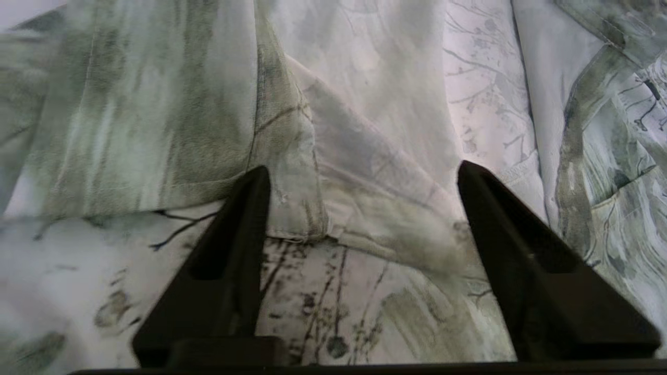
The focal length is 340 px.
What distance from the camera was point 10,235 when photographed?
105 mm

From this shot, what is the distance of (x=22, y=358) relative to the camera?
3.87 inches

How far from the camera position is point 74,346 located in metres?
0.102

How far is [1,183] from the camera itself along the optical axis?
103 mm

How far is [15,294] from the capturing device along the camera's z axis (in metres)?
0.102

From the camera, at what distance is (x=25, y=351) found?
9.9 cm

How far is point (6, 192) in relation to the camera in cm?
10.3
